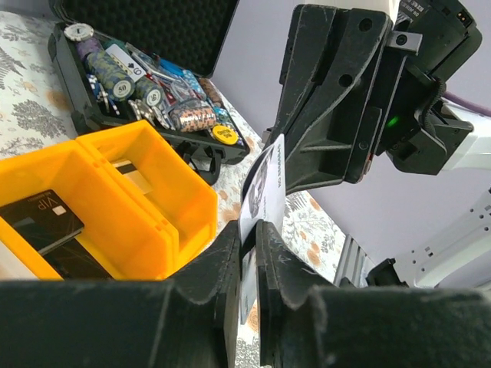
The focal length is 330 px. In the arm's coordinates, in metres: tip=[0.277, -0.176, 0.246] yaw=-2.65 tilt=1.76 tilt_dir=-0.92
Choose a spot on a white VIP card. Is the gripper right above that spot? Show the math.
White VIP card: pixel (263, 195)
Going straight down, the gripper lands at: (249, 229)
Error right in the image ≈ -0.006 m (measured in the arm's xy plane; from this camera angle, the point appears right of the landing spot)
Error up in the image ≈ 0.004 m
Image right, in the arm's axes = (cos(yaw), sin(yaw)) = (cos(-2.65), sin(-2.65)) = (-0.882, -0.472)
Image up, in the arm's axes = (-sin(yaw), cos(yaw)) = (0.472, -0.882)
Move = error right × image right + error up × image up = -0.006 × (-0.882, -0.472) + 0.004 × (0.472, -0.882) = (0.007, -0.001) m
Goal = tip + move = (0.277, -0.176) + (0.007, -0.001) = (0.284, -0.177) m
Distance to move = √(0.007² + (-0.001)²) = 0.007 m
Lined up (within 0.02 m)? 0.007 < 0.02, so yes
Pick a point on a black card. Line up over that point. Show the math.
Black card: pixel (39, 216)
Going straight down, the gripper lands at: (249, 229)
Error right in the image ≈ -0.088 m
Error up in the image ≈ 0.131 m
Image right, in the arm's axes = (cos(yaw), sin(yaw)) = (cos(-2.65), sin(-2.65)) = (-0.882, -0.472)
Image up, in the arm's axes = (-sin(yaw), cos(yaw)) = (0.472, -0.882)
Move = error right × image right + error up × image up = -0.088 × (-0.882, -0.472) + 0.131 × (0.472, -0.882) = (0.139, -0.074) m
Goal = tip + move = (0.277, -0.176) + (0.139, -0.074) = (0.416, -0.250) m
Distance to move = √(0.139² + (-0.074)²) = 0.157 m
Lined up already (within 0.02 m)? 0.157 ≥ 0.02, so no
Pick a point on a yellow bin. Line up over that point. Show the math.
Yellow bin: pixel (179, 197)
Going straight down, the gripper lands at: (249, 229)
Error right in the image ≈ 0.036 m (measured in the arm's xy plane; from this camera angle, the point appears left of the landing spot)
Error up in the image ≈ 0.246 m
Image right, in the arm's axes = (cos(yaw), sin(yaw)) = (cos(-2.65), sin(-2.65)) = (-0.882, -0.472)
Image up, in the arm's axes = (-sin(yaw), cos(yaw)) = (0.472, -0.882)
Move = error right × image right + error up × image up = 0.036 × (-0.882, -0.472) + 0.246 × (0.472, -0.882) = (0.084, -0.234) m
Goal = tip + move = (0.277, -0.176) + (0.084, -0.234) = (0.361, -0.410) m
Distance to move = √(0.084² + (-0.234)²) = 0.249 m
Lined up already (within 0.02 m)? 0.249 ≥ 0.02, so no
